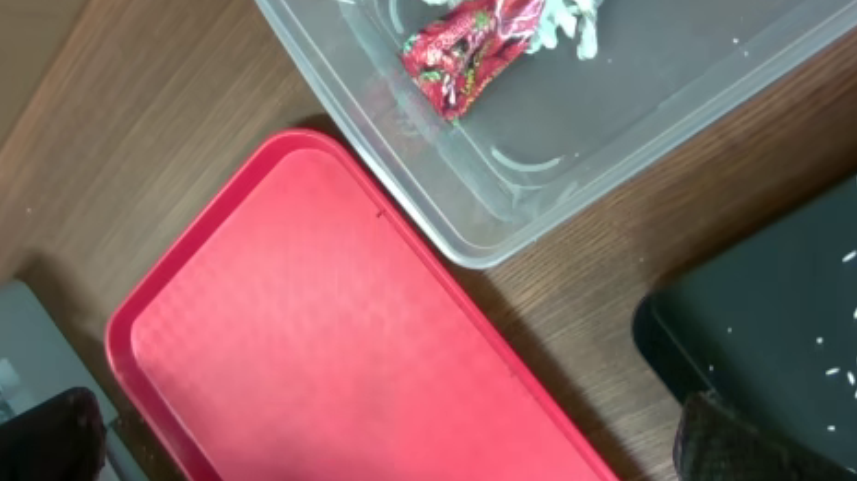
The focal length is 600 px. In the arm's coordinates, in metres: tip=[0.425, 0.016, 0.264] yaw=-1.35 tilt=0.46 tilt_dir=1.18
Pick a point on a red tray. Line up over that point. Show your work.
Red tray: at (351, 413)
Going straight down, the gripper lands at: (548, 216)
Error right in the image ≈ -0.144 m
Error up in the image ≈ -0.174 m
Image right, in the arm's axes = (cos(yaw), sin(yaw)) = (cos(-1.35), sin(-1.35)) = (0.219, -0.976)
Image up, in the arm's axes = (-sin(yaw), cos(yaw)) = (0.976, 0.219)
Move = error right × image right + error up × image up = -0.144 × (0.219, -0.976) + (-0.174) × (0.976, 0.219) = (-0.201, 0.102) m
New position = tip + move = (0.425, 0.016) + (-0.201, 0.102) = (0.224, 0.118) m
Distance to move = √((-0.201)² + 0.102²) = 0.225 m
Lined up to begin with (within 0.02 m)? 0.225 ≥ 0.02, so no
